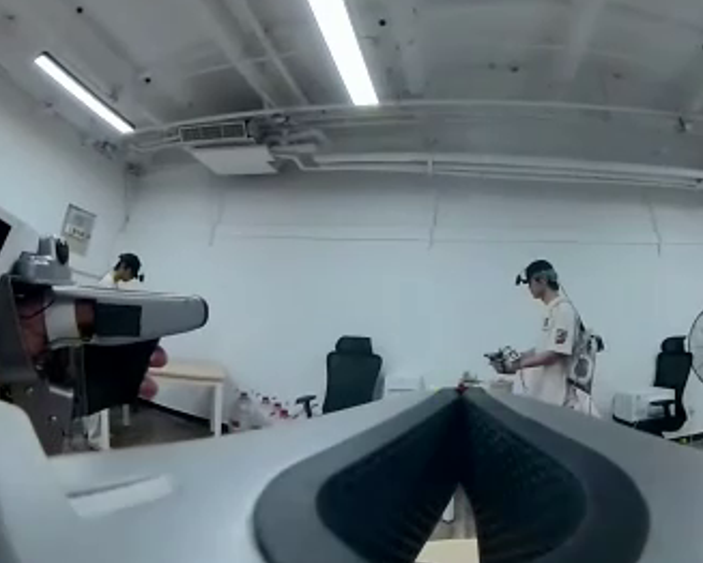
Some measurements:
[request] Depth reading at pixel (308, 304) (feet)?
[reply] 11.8
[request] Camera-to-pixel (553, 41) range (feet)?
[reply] 7.0
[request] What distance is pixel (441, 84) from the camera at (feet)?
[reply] 10.1
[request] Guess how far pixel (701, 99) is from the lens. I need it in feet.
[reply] 5.8
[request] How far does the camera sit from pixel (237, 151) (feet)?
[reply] 11.6
